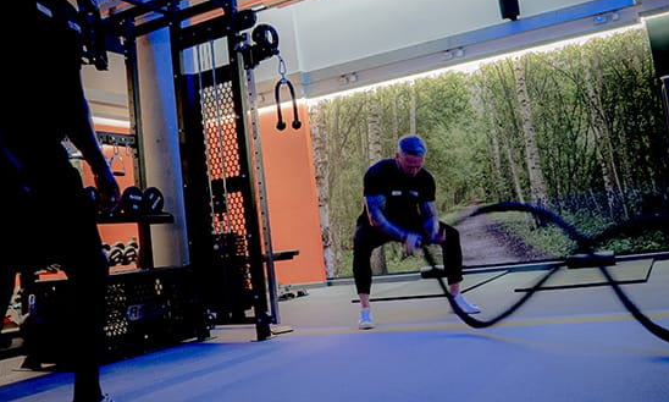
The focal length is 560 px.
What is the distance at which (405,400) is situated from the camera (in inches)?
76.2

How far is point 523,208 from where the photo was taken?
274 centimetres

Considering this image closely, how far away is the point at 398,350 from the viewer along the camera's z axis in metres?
2.84

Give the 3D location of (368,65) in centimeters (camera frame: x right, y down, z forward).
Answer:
(44, -183, 759)

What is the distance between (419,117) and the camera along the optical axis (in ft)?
25.3

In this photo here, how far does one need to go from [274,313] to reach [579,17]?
503 centimetres

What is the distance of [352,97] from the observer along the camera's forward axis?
316 inches

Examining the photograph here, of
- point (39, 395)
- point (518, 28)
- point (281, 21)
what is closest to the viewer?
point (39, 395)

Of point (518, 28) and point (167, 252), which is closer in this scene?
point (167, 252)

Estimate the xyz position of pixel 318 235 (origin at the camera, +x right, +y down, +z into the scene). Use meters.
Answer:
(-0.25, 0.49, 8.08)

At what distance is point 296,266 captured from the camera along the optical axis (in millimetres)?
8171

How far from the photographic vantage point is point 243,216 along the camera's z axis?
4120 mm

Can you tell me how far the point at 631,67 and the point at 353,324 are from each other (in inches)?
190

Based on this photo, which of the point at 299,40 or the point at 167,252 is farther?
the point at 299,40

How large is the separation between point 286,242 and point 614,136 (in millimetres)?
4454

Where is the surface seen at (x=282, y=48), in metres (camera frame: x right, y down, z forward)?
(-0.76, -2.23, 8.12)

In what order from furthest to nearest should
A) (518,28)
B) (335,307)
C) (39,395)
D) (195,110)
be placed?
1. (518,28)
2. (335,307)
3. (195,110)
4. (39,395)

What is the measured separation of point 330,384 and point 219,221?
2131 millimetres

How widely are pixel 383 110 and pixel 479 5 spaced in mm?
1796

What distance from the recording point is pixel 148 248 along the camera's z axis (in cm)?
421

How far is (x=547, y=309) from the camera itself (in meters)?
3.71

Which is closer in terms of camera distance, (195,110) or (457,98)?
(195,110)

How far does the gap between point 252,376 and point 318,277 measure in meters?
5.48
